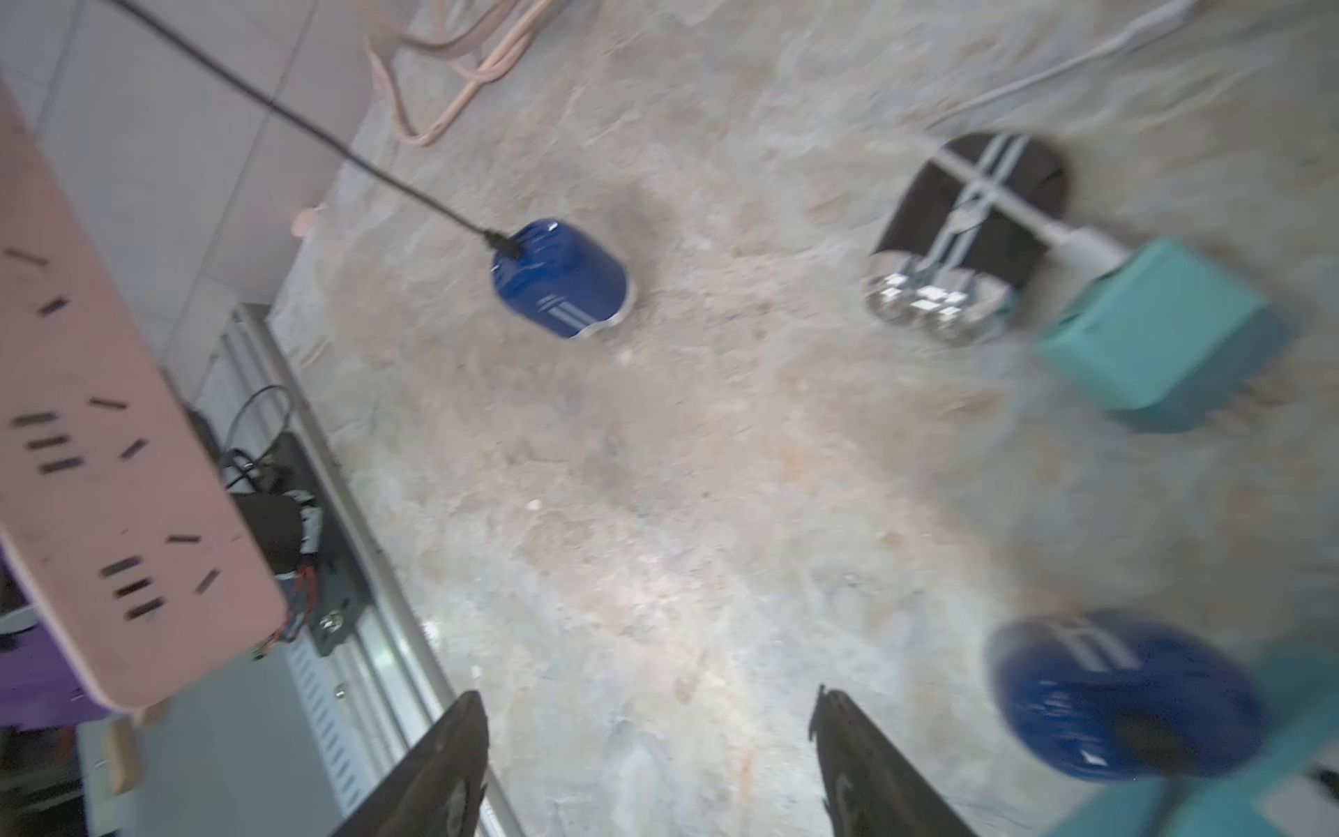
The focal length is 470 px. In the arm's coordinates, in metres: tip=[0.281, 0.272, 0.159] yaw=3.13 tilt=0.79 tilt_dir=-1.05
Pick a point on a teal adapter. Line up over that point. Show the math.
Teal adapter: at (1158, 337)
Going straight down, the gripper lands at: (791, 618)
Offset right in the image ≈ 0.125 m
Offset up in the image ≈ 0.091 m
Image right, in the arm's axes = (cos(yaw), sin(yaw)) = (cos(3.13), sin(3.13)) = (-1.000, 0.012)
Image up, in the arm's axes = (-sin(yaw), cos(yaw)) = (-0.012, -1.000)
Move = offset right × image right + offset up × image up = 0.125 × (-1.000, 0.012) + 0.091 × (-0.012, -1.000) = (-0.126, -0.089) m
New position = tip + move = (0.281, 0.272) + (-0.126, -0.089) = (0.155, 0.183) m
Length of the move = √((-0.126)² + (-0.089)²) = 0.154 m
Lined up before moving (within 0.02 m)? 0.154 ≥ 0.02, so no
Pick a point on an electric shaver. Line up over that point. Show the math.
Electric shaver: at (957, 240)
Going straight down, the gripper lands at: (791, 618)
Offset right in the image ≈ 0.075 m
Offset up in the image ≈ 0.136 m
Image right, in the arm's axes = (cos(yaw), sin(yaw)) = (cos(3.13), sin(3.13)) = (-1.000, 0.012)
Image up, in the arm's axes = (-sin(yaw), cos(yaw)) = (-0.012, -1.000)
Move = offset right × image right + offset up × image up = 0.075 × (-1.000, 0.012) + 0.136 × (-0.012, -1.000) = (-0.077, -0.135) m
New position = tip + move = (0.281, 0.272) + (-0.077, -0.135) = (0.204, 0.137) m
Length of the move = √((-0.077)² + (-0.135)²) = 0.155 m
Lined up before moving (within 0.02 m)? 0.155 ≥ 0.02, so no
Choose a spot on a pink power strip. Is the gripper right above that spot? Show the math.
Pink power strip: at (108, 471)
Going straight down, the gripper lands at: (791, 618)
Offset right in the image ≈ -0.149 m
Offset up in the image ≈ 0.048 m
Image right, in the arm's axes = (cos(yaw), sin(yaw)) = (cos(3.13), sin(3.13)) = (-1.000, 0.012)
Image up, in the arm's axes = (-sin(yaw), cos(yaw)) = (-0.012, -1.000)
Move = offset right × image right + offset up × image up = -0.149 × (-1.000, 0.012) + 0.048 × (-0.012, -1.000) = (0.148, -0.050) m
New position = tip + move = (0.281, 0.272) + (0.148, -0.050) = (0.429, 0.222) m
Length of the move = √(0.148² + (-0.050)²) = 0.156 m
Lined up (within 0.02 m)? 0.156 ≥ 0.02, so no
